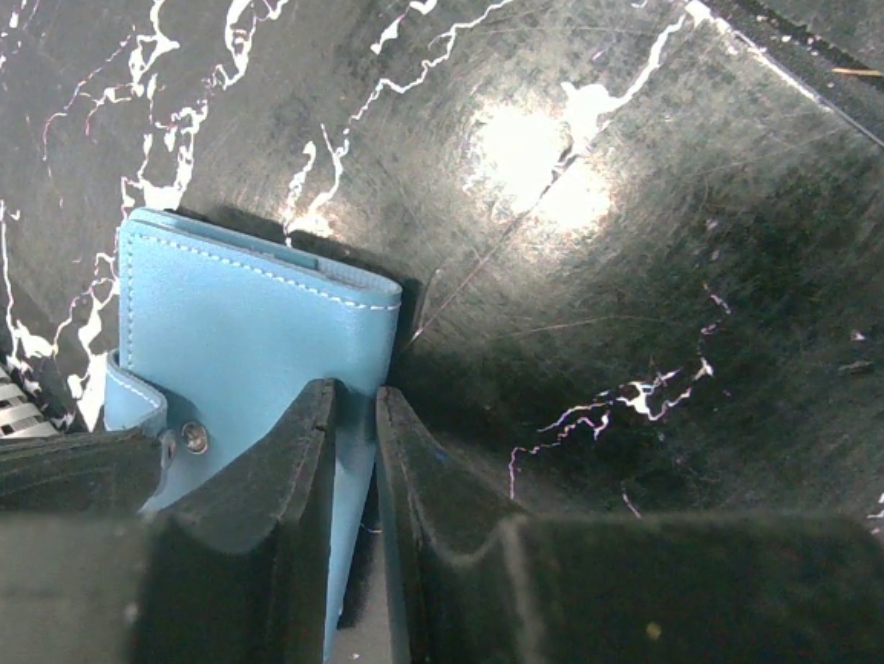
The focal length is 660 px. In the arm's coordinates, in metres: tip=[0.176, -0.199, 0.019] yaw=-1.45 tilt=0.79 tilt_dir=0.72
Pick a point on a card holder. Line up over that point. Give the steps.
Card holder: at (253, 319)
Going straight down, the gripper lands at: (354, 398)
Offset right in the image ≈ -0.024 m
Offset up in the image ≈ 0.016 m
Image right, in the arm's axes = (cos(yaw), sin(yaw)) = (cos(-1.45), sin(-1.45)) = (0.121, -0.993)
Image up, in the arm's axes = (-sin(yaw), cos(yaw)) = (0.993, 0.121)
Move = offset right × image right + offset up × image up = -0.024 × (0.121, -0.993) + 0.016 × (0.993, 0.121) = (0.013, 0.026) m
New position = tip + move = (0.176, -0.199) + (0.013, 0.026) = (0.189, -0.173) m
Distance to move = √(0.013² + 0.026²) = 0.029 m
Already lined up (within 0.02 m)? 0.029 ≥ 0.02, so no
